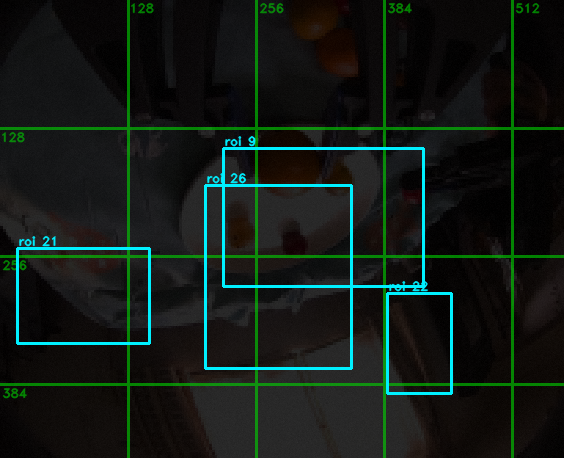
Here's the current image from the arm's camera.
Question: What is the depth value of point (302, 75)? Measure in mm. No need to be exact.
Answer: 155

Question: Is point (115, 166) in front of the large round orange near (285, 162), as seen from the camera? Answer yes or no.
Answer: no

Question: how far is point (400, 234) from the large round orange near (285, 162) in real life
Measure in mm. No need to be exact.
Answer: 401

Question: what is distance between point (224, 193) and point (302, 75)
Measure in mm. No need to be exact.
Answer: 149

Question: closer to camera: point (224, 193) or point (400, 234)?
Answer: point (224, 193)

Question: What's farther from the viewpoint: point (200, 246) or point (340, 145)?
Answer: point (200, 246)

